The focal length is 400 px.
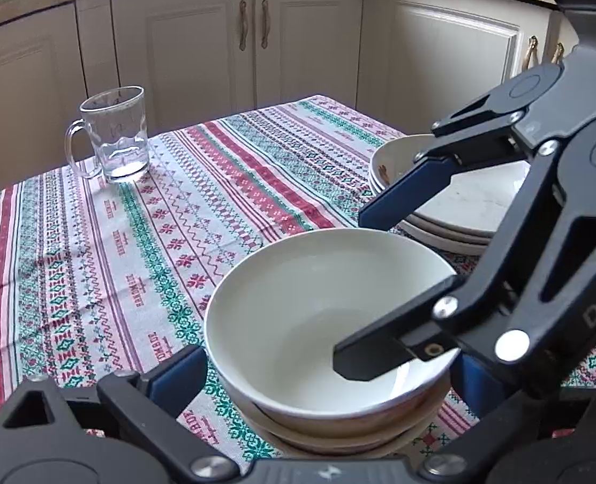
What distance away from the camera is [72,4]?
27.15 inches

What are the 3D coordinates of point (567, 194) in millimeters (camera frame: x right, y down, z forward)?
(68, -13, 84)

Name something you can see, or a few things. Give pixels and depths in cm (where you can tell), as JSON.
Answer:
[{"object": "glass mug", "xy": [114, 136]}, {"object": "white bowl", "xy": [302, 302], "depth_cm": 19.8}, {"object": "patterned tablecloth", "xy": [82, 259], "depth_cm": 33.0}]

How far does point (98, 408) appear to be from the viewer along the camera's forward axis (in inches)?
3.46

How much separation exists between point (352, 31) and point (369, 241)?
1156 millimetres

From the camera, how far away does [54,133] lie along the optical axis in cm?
83.8

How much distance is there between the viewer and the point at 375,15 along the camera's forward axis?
3.489 ft

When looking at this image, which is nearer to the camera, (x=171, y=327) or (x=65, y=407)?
(x=65, y=407)

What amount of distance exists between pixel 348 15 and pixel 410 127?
1.338ft

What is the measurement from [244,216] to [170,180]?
0.404 ft

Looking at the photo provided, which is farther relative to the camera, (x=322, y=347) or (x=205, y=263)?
(x=205, y=263)

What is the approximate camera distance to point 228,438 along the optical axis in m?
0.204

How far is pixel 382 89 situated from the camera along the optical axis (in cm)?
117.3

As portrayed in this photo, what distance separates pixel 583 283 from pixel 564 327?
0.010 m

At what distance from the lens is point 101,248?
34.1 cm

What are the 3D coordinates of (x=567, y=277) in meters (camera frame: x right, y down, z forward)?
(0.059, 0.007, 0.073)

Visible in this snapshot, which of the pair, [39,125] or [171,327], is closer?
[171,327]

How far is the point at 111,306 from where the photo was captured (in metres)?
0.284
